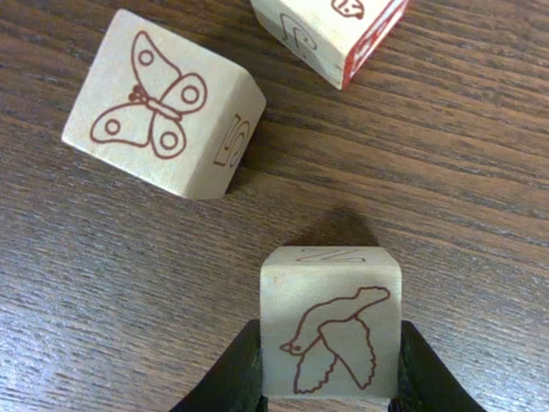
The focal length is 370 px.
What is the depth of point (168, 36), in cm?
7.7
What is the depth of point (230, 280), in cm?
11.0
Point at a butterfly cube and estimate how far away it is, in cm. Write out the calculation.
Position in the image: (169, 103)
Edges: (135, 175), (196, 46)
Size in pixels = sqrt((196 - 135)^2 + (175 - 46)^2) = 143 px
True size: about 3.0 cm
Depth = focal length * true size / size in pixels = 370 * 3.0 / 143 = 7.8 cm
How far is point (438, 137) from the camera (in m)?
0.110
